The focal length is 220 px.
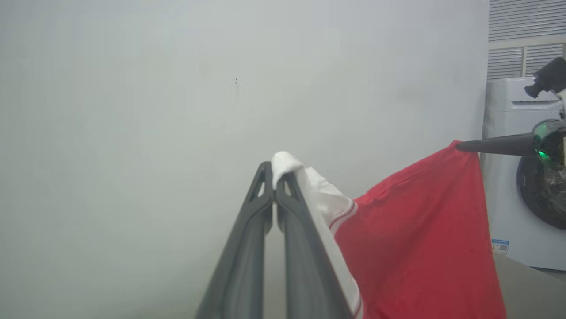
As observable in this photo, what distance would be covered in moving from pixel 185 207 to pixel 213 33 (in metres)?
0.42

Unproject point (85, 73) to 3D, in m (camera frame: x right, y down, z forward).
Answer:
(-0.426, -0.171, 0.450)

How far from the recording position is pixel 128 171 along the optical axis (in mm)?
500

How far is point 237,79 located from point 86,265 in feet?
1.85

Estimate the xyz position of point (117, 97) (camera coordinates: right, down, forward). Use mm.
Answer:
(-368, -122, 474)

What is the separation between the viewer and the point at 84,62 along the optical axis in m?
0.45

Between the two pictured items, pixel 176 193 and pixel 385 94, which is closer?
pixel 176 193

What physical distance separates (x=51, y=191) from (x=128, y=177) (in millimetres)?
211

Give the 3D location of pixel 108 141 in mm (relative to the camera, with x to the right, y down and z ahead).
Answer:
(-403, -26, 490)

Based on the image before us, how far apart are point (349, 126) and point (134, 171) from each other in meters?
0.56

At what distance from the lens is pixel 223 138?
53.1 centimetres

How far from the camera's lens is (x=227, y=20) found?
0.50m

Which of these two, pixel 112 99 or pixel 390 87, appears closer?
pixel 112 99

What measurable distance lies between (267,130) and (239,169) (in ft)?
0.40

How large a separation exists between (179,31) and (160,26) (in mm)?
40

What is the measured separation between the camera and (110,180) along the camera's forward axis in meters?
0.49

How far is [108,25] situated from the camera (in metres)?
0.44

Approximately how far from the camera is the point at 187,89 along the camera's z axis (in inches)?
19.80

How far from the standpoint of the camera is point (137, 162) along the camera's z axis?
0.50m

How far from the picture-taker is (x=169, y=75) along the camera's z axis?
492 millimetres

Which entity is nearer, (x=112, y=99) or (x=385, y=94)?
(x=112, y=99)
